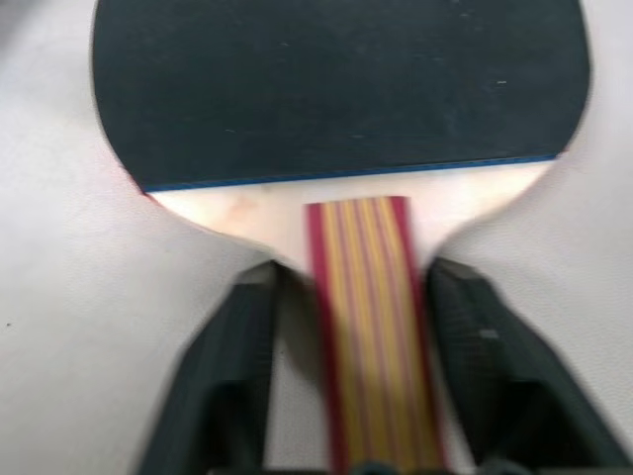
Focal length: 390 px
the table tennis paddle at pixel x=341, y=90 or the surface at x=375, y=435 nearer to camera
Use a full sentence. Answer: Of the two, the table tennis paddle at pixel x=341, y=90 and the surface at x=375, y=435, the one nearest the camera is the surface at x=375, y=435.
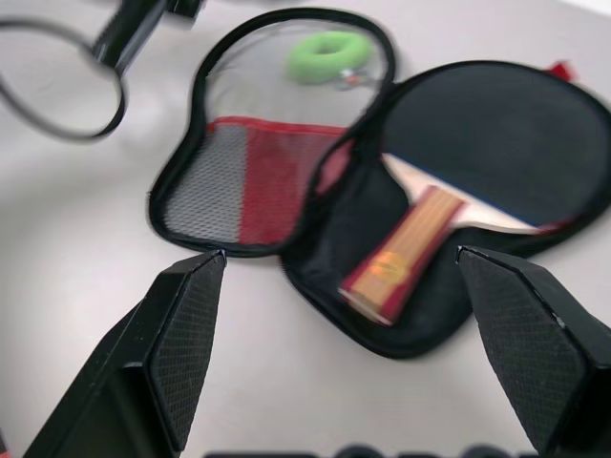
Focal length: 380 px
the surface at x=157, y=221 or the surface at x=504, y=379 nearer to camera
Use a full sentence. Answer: Of the two, the surface at x=157, y=221 and the surface at x=504, y=379, the one nearest the camera is the surface at x=504, y=379.
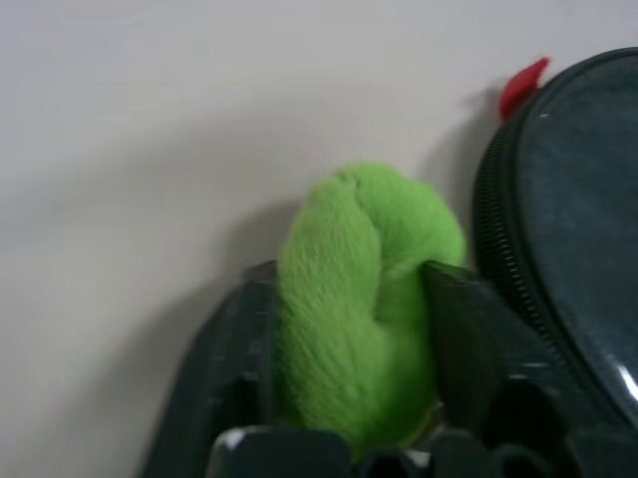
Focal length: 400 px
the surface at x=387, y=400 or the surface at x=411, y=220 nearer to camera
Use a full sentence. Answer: Of the two, the surface at x=387, y=400 and the surface at x=411, y=220, the one nearest the camera is the surface at x=387, y=400.
